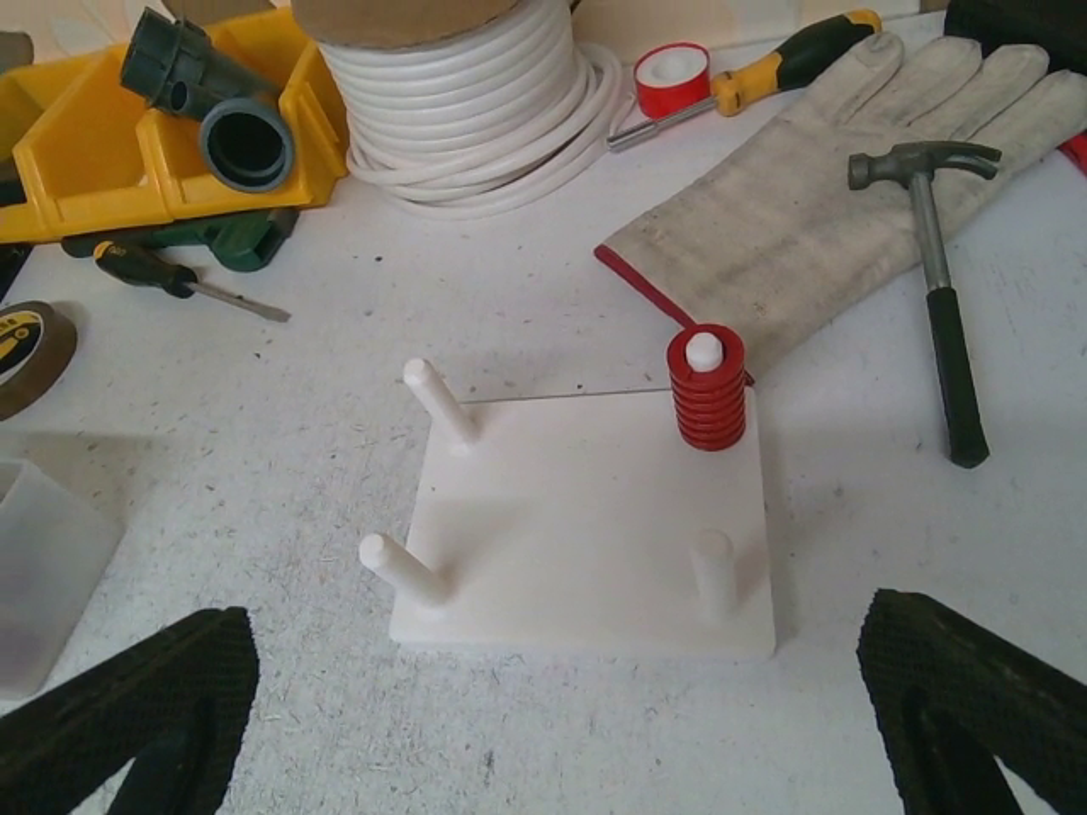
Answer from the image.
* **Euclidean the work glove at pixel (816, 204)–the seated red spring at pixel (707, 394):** 154 mm.
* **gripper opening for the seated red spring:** 29 mm.
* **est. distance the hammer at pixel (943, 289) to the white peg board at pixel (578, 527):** 193 mm.
